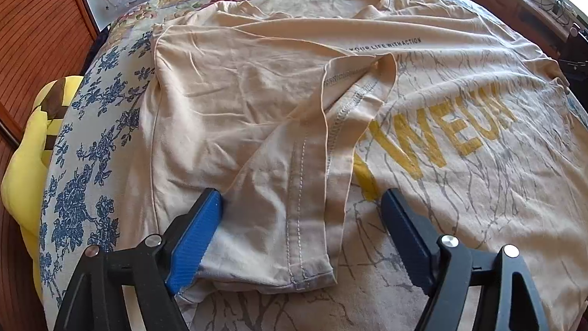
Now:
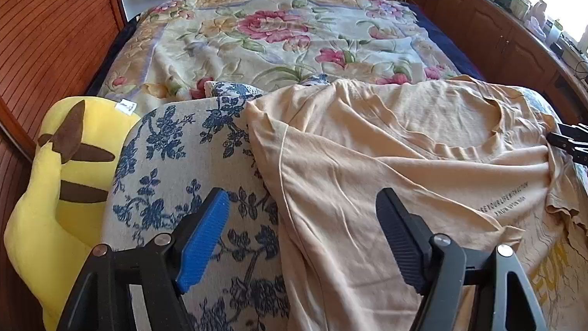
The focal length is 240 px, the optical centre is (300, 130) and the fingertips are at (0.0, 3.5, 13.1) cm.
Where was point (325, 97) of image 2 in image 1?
[207, 12]
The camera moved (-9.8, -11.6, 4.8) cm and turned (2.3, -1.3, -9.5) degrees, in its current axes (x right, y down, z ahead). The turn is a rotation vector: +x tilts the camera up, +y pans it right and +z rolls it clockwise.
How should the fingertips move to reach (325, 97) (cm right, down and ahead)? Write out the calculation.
Match in image 1: (207, 12)
Lens distortion: too large to triangulate
Depth by eye ≈ 19.3 cm
Right of the camera = (x − centre x) × depth ÷ focal length = (325 − 300) × 19.3 ÷ 240 = 2.0 cm
Down from the camera = (y − centre y) × depth ÷ focal length = (97 − 130) × 19.3 ÷ 240 = -2.7 cm
Offset = (right, down, depth) − fingertips = (2.0, -2.7, 19.3) − (0.0, 3.5, 13.1) = (2.0, -6.2, 6.2) cm
Between the fingers? no
